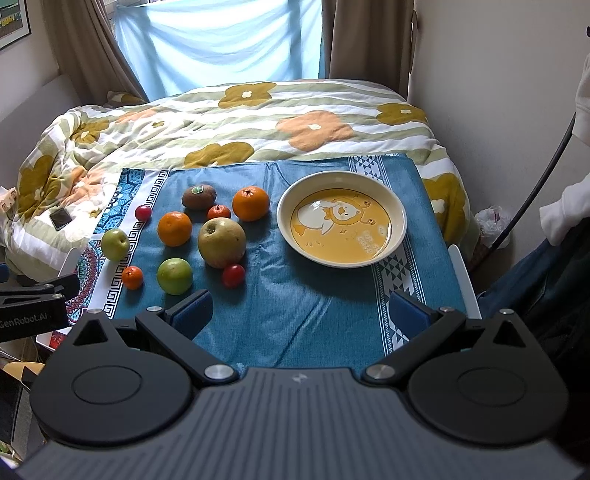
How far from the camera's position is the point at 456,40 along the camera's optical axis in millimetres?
836

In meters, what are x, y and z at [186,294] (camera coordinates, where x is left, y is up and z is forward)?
(0.164, -0.097, 0.370)

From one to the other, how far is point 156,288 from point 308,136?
782mm

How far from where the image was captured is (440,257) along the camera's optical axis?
15.25 inches

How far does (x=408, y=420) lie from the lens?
40 millimetres

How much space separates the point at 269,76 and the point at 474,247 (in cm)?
152.4

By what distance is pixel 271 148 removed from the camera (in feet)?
3.077

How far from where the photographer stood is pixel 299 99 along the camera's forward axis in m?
1.173

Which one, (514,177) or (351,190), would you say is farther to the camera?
(514,177)

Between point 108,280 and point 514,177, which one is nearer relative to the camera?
point 108,280

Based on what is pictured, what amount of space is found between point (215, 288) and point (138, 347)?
1.019ft

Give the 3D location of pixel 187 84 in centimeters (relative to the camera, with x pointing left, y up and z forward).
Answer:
(73.5, 95.4, 154.6)

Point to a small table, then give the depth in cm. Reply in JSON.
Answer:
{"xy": [462, 273], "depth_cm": 34.4}

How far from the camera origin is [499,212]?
2.597 feet

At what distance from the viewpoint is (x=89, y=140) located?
1.018 meters

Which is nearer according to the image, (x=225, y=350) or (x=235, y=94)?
(x=225, y=350)

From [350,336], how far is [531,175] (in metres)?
0.796

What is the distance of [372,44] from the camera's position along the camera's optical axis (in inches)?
50.78
